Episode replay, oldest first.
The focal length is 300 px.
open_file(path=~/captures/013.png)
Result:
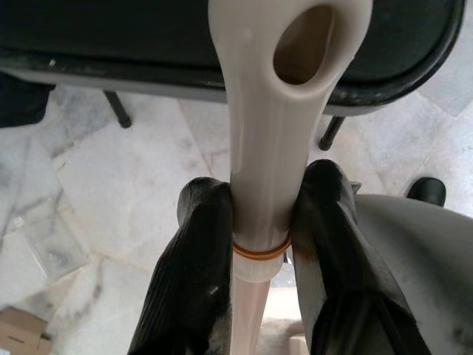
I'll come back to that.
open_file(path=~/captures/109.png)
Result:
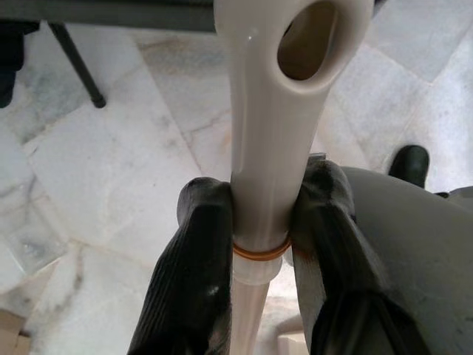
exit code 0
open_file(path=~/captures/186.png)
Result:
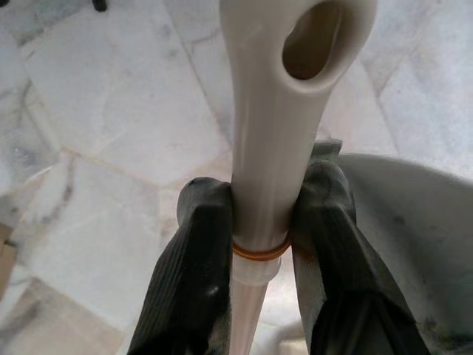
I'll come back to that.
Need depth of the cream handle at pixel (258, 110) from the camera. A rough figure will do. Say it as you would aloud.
six centimetres

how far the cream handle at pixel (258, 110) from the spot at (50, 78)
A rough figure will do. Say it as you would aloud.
seventy-one centimetres

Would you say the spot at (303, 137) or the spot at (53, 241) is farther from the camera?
the spot at (53, 241)

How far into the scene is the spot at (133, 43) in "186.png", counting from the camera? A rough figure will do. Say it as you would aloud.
sixty centimetres

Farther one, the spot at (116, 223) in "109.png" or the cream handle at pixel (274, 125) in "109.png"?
the spot at (116, 223) in "109.png"

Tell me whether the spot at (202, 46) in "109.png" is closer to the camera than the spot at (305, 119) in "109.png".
no

